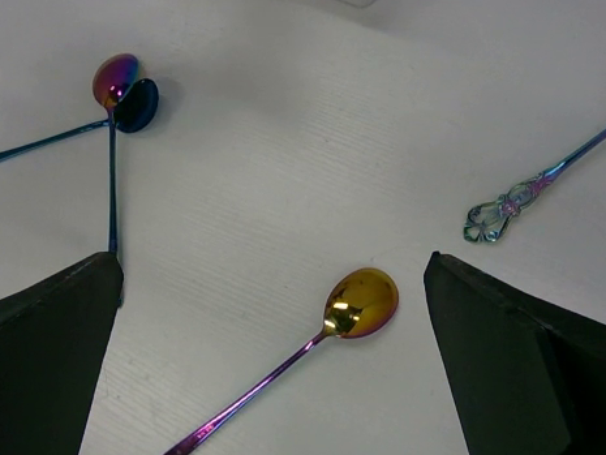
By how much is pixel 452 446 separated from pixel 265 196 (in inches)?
8.04

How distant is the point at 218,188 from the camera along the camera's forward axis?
38.2cm

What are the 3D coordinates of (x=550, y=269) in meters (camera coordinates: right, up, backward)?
(0.157, -0.026, -0.339)

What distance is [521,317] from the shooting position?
0.317ft

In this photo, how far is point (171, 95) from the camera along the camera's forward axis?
1.303 feet

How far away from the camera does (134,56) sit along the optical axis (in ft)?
1.334

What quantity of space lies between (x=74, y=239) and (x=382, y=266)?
238 mm

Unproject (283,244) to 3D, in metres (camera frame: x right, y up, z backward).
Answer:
(-0.014, -0.012, -0.368)

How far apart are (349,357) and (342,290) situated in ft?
0.153

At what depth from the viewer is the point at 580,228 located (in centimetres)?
33.8

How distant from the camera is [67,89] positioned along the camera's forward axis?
0.414m

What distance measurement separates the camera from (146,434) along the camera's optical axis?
0.369m

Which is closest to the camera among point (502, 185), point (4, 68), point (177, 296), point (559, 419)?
point (559, 419)

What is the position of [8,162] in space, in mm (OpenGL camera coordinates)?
(-250, 55, -415)

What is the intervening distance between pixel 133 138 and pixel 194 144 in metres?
0.053

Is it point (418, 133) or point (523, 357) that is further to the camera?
point (418, 133)

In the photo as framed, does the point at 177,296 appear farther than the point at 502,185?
Yes

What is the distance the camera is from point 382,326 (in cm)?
34.6

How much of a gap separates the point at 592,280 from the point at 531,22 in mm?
179

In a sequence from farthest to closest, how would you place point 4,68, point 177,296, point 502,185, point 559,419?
point 4,68
point 177,296
point 502,185
point 559,419

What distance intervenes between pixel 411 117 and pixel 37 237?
0.306 meters

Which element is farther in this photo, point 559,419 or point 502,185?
point 502,185

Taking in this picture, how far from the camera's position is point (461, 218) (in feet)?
1.152
